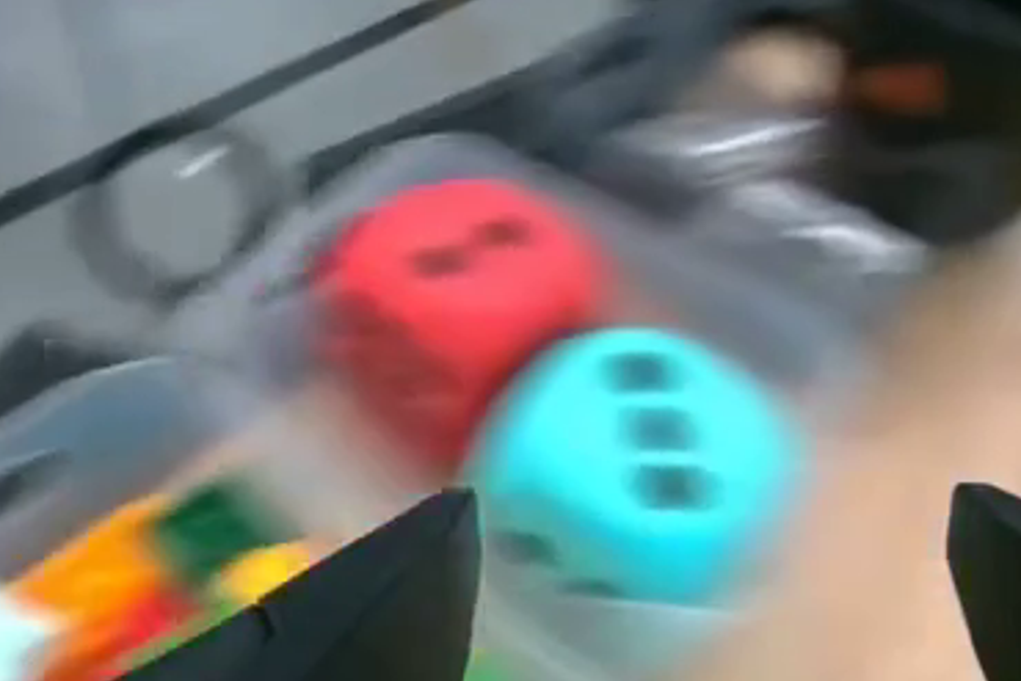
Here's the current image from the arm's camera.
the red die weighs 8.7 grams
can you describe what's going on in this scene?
a red die and a turquoise die sit side by side in what looks like a clear plastic container, with dark gripper tips poking in from the bottom. some small colorful pieces are at the lower left, and there's dark, shiny clutter in the background. the whole shot is pretty blurry.
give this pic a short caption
two big colorful dice in a blur
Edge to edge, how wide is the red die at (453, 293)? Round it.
approximately 0.10 meters
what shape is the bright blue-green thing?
a cube with rounded corners
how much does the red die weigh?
the red die weighs 8.7 grams.
